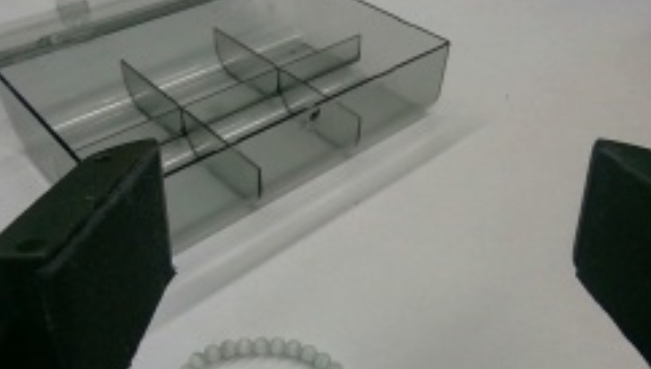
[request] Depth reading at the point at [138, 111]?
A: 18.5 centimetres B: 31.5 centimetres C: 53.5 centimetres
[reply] B: 31.5 centimetres
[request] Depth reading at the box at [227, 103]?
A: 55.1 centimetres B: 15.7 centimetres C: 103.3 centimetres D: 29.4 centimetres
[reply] D: 29.4 centimetres
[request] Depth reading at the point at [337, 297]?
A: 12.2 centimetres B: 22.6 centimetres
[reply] B: 22.6 centimetres
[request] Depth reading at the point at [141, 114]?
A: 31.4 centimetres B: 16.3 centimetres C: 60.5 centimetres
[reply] A: 31.4 centimetres
